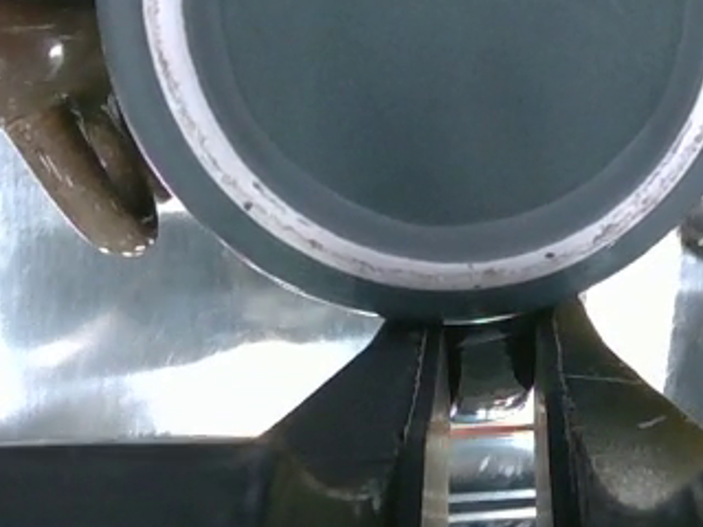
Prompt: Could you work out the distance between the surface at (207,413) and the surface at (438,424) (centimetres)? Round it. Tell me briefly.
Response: The surface at (438,424) lies at a distance from the surface at (207,413) of about 13 centimetres.

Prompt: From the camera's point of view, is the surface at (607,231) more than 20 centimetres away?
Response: No.

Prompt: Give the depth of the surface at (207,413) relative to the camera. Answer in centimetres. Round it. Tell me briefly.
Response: Measured from the camera, the surface at (207,413) is 21 centimetres away.

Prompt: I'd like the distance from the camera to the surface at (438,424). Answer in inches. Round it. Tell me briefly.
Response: In this image, the depth of the surface at (438,424) is roughly 3 inches.

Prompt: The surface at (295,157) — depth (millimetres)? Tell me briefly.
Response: The z-distance from the camera to the surface at (295,157) is 102 millimetres.

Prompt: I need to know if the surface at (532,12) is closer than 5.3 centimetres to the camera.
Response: No.

